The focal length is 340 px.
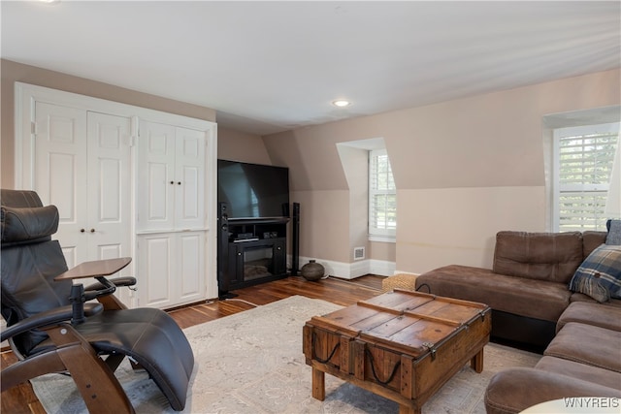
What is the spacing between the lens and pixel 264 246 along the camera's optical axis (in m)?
4.98

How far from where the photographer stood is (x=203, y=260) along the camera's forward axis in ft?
13.0

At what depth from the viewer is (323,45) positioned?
7.63 ft

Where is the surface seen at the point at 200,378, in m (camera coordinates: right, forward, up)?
(-0.73, 2.22, -1.13)

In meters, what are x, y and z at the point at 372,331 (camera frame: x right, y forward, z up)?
(0.34, 1.87, -0.69)

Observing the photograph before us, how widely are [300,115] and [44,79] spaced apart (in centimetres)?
256

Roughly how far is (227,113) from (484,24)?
3.05 meters

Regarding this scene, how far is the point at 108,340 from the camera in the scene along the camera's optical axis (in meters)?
1.71

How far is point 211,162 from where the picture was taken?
3.96 m

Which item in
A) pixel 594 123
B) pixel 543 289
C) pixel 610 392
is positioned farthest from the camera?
pixel 594 123

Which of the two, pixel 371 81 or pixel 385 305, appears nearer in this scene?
pixel 385 305

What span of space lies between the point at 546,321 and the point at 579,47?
1976 mm

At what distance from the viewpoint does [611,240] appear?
9.01ft

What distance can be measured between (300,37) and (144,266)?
2.67 m

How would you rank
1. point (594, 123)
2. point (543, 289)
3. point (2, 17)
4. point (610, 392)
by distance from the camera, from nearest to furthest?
point (610, 392)
point (2, 17)
point (543, 289)
point (594, 123)

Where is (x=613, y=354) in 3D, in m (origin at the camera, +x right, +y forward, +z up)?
(1.40, 1.56, -0.68)

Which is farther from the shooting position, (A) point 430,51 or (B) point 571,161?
(B) point 571,161

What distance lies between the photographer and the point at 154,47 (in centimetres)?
240

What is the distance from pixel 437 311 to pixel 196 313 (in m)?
2.47

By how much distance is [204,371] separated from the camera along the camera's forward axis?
7.58ft

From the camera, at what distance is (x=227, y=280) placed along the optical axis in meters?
4.33

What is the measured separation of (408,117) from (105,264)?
3.38 meters

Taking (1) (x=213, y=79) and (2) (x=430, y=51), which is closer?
(2) (x=430, y=51)
